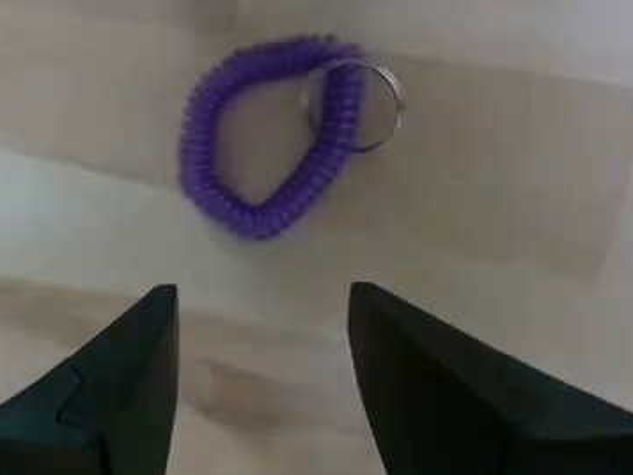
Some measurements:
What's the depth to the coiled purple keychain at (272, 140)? 15.0 cm
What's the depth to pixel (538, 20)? 13.5 cm
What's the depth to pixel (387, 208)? 14.7 cm
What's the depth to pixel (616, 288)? 14.0 cm
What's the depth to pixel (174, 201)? 15.7 cm
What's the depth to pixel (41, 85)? 16.0 cm
